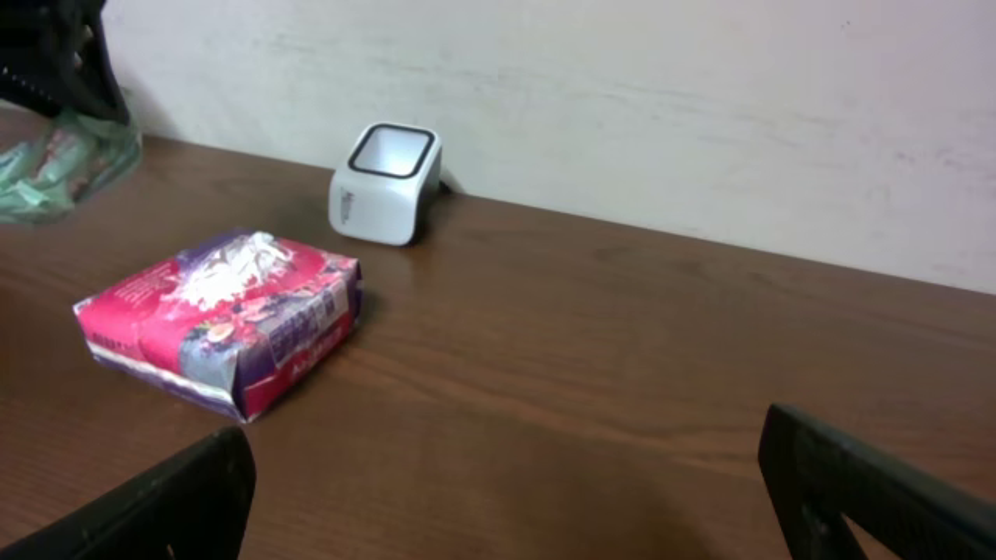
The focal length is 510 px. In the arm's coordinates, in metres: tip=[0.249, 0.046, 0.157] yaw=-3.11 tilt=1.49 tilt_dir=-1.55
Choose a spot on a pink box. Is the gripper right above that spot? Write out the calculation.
Pink box: pixel (223, 321)
Spot straight below the gripper: below the image
Gap right in the image ≈ -0.145 m
Gap up in the image ≈ 0.172 m
Image right, in the arm's axes = (cos(yaw), sin(yaw)) = (cos(-3.11), sin(-3.11)) = (-1.000, -0.032)
Image up, in the arm's axes = (-sin(yaw), cos(yaw)) = (0.032, -1.000)
Move = gap right · image right + gap up · image up = -0.145 · (-1.000, -0.032) + 0.172 · (0.032, -1.000) = (0.151, -0.167) m
New position = tip + move = (0.249, 0.046) + (0.151, -0.167) = (0.400, -0.121) m
Distance to move = √(0.151² + (-0.167)²) = 0.225 m
Lined up (within 0.02 m)? 0.225 ≥ 0.02, so no
